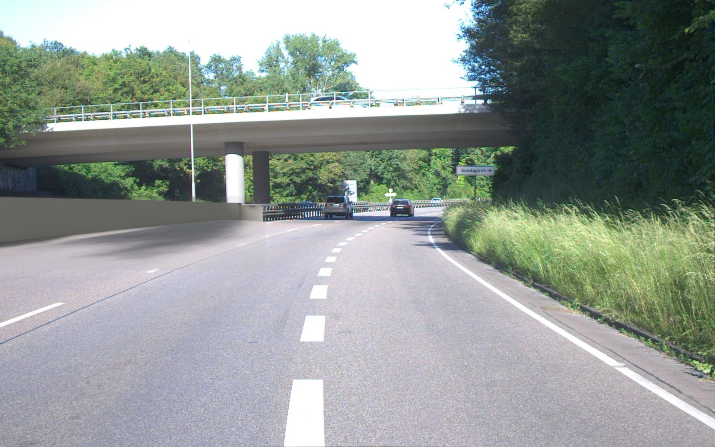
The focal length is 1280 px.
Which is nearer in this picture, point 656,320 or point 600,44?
point 656,320

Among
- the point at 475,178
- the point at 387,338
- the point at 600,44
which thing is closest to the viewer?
the point at 387,338

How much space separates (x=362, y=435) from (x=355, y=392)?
1806 mm

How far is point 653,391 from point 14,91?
7288cm

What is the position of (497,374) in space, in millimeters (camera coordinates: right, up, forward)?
(1243, -1346, 11123)

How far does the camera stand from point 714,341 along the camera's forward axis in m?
12.2

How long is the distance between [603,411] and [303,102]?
69.6 meters

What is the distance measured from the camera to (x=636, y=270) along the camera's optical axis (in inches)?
631

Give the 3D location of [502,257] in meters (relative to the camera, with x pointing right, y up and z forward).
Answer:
(3.60, -0.94, 31.11)

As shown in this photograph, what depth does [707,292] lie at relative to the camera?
1253 cm

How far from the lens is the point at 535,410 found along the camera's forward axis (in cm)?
930

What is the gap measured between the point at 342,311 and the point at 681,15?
11.5 metres

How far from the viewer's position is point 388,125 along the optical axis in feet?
256

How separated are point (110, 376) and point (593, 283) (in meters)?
9.49

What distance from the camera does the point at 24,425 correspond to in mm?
8482

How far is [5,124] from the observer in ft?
258

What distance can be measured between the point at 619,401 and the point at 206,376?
11.4 feet

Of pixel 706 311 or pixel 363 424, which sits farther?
pixel 706 311

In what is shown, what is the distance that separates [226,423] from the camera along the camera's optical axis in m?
8.62

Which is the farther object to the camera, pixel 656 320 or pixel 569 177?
pixel 569 177

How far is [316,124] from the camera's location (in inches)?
3109

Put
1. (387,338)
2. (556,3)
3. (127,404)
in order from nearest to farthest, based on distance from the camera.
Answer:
(127,404) → (387,338) → (556,3)

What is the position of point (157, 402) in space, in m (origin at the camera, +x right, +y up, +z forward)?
(-1.48, -1.37, 9.58)
